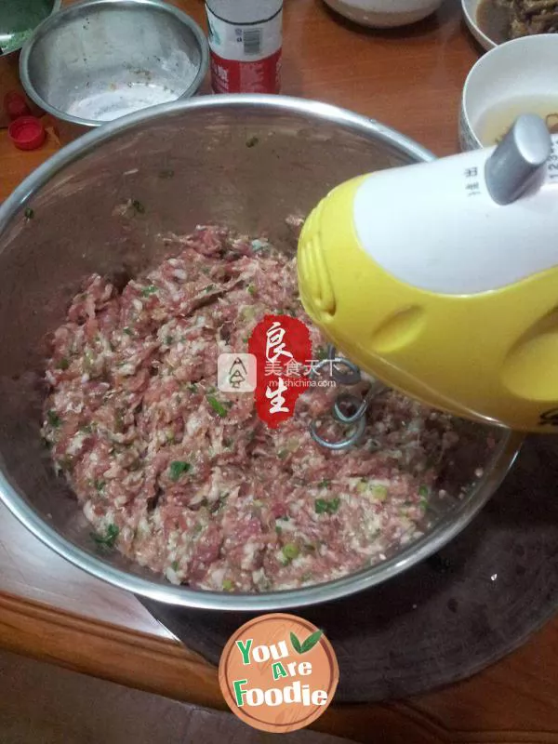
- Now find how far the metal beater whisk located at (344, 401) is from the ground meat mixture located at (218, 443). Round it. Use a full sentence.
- The distance separating the ground meat mixture located at (218, 443) and the metal beater whisk located at (344, 401) is roughly 8 cm.
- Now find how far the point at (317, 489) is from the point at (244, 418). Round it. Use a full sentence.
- The distance separating the point at (244, 418) and the point at (317, 489) is roughly 6 cm.
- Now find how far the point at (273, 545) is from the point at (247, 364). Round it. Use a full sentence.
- The distance separating the point at (247, 364) and the point at (273, 545) is roughly 12 cm.
